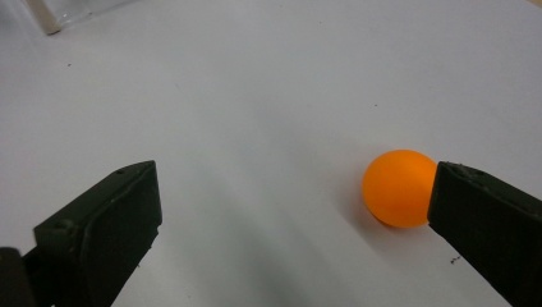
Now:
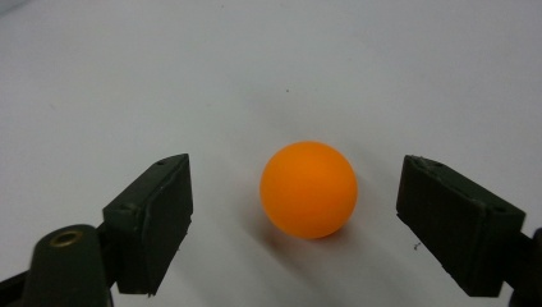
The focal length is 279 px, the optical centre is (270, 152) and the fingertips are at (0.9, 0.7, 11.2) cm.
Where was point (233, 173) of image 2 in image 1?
[329, 166]
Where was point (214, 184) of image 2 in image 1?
[313, 174]
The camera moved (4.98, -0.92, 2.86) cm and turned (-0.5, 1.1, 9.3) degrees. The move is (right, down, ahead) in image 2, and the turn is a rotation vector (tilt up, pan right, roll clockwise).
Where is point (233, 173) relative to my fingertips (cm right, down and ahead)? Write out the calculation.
Same point in image 1: (329, 166)
Lens distortion: small
With the camera's turn undone = (329, 166) rotated by (0.5, -1.1, -9.3) degrees = (325, 154)
Shift in x = 325 - 233 = 92 px
Pixels from centre = 325 - 270 = 55 px
Depth = (focal length × move right - pixels from centre × move ahead) / shift = (279 × 4.98 - 55 × 2.86) / 92 = (1389.42 - 157.3) / 92 = 1232.12 / 92 = 13.4 cm
Right of the camera = (x - centre x) × depth / focal length = (233 - 270) × 13.4 / 279 = -1.8 cm
Down from the camera = (y - centre y) × depth / focal length = (173 - 152) × 13.4 / 279 = 1.0 cm
From the fingertips = (right, down, depth) - fingertips = (-1.8, 1.0, 13.4) - (0.9, 0.7, 11.2) = (-2.7, 0.3, 2.2) cm
Is that point where the fingertips would close? no
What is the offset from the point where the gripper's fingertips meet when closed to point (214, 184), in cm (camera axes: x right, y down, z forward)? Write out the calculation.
Same point in image 1: (313, 174)
Lens distortion: small
With the camera's turn undone = (313, 174) rotated by (0.5, -1.1, -9.3) degrees = (310, 165)
Shift in x = 310 - 214 = 96 px
Pixels from centre = 310 - 270 = 40 px
Depth = (focal length × move right - pixels from centre × move ahead) / shift = (279 × 4.98 - 40 × 2.86) / 96 = (1389.42 - 114.4) / 96 = 1275.02 / 96 = 13.3 cm
Right of the camera = (x - centre x) × depth / focal length = (214 - 270) × 13.3 / 279 = -2.7 cm
Down from the camera = (y - centre y) × depth / focal length = (184 - 152) × 13.3 / 279 = 1.5 cm
From the fingertips = (right, down, depth) - fingertips = (-2.7, 1.5, 13.3) - (0.9, 0.7, 11.2) = (-3.6, 0.8, 2.1) cm
Is that point where the fingertips would close? no
